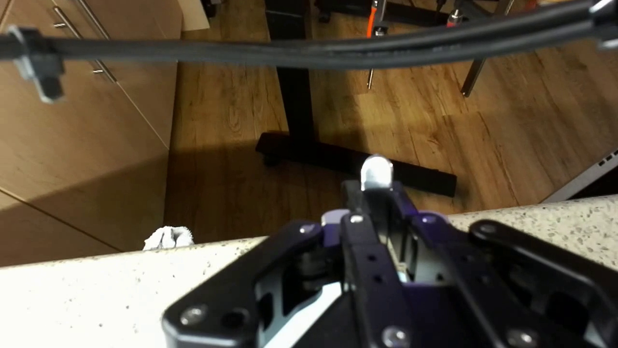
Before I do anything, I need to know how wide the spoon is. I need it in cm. 1.5 cm
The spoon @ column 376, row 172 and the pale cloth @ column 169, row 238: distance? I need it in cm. 25.7 cm
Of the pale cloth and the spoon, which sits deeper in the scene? The pale cloth
